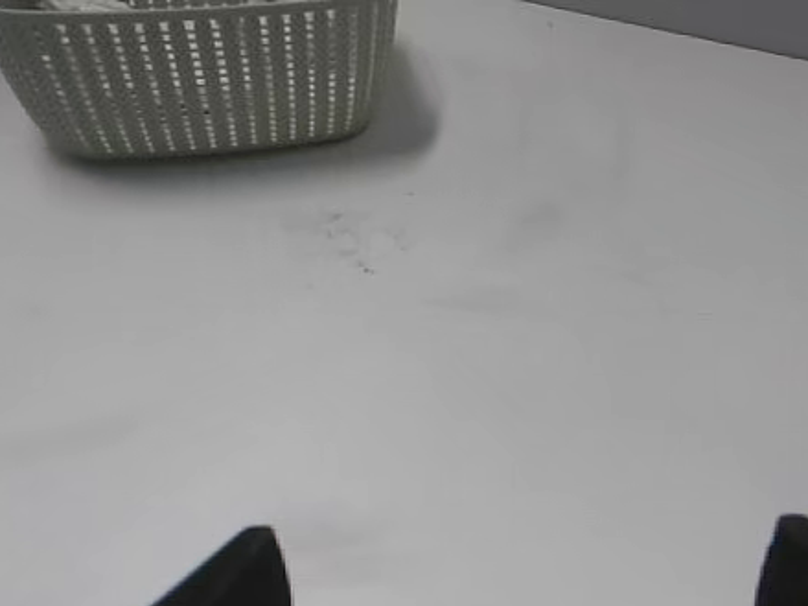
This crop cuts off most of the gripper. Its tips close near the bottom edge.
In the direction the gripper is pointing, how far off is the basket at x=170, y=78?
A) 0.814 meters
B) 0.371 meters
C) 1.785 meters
B
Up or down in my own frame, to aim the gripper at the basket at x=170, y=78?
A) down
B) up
B
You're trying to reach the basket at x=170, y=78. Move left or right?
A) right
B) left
B
